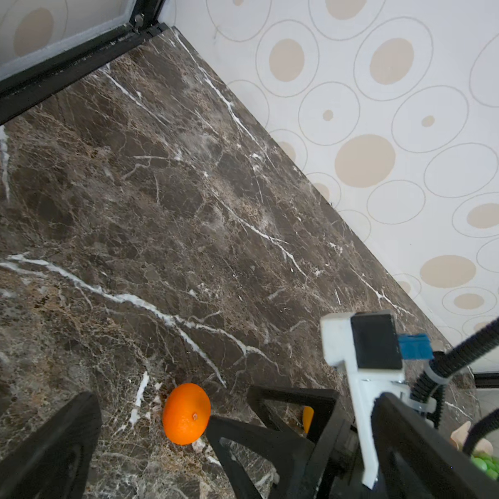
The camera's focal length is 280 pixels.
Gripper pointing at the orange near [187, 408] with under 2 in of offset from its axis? No
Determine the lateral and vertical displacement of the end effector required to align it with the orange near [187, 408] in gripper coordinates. Left by 1.6 in, down by 5.3 in
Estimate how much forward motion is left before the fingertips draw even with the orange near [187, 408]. 3.8 in
